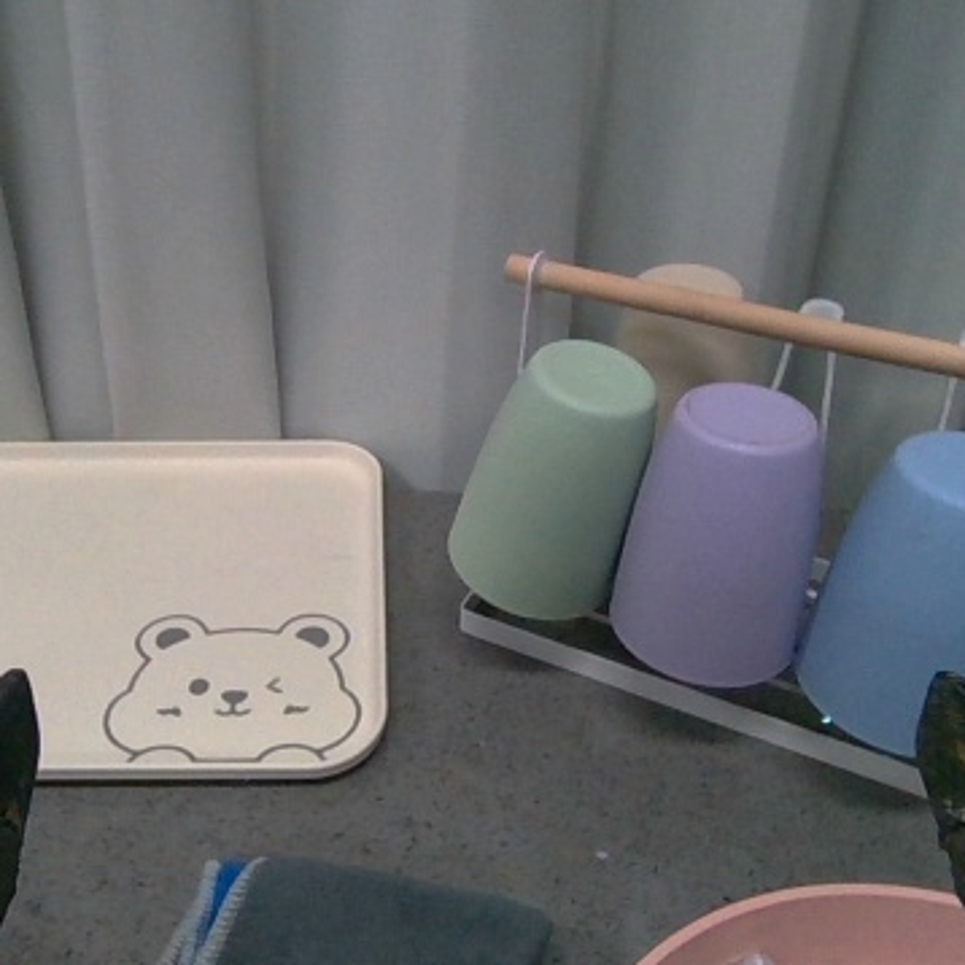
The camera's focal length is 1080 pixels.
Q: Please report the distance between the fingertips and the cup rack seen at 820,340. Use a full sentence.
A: Measured at the fingertips, my distance to the cup rack seen at 820,340 is 0.398 m.
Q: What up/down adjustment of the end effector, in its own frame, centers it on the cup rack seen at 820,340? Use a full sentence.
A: The gripper's vertical error to the cup rack seen at 820,340, expressed in its own frame, is 0.112 m down.
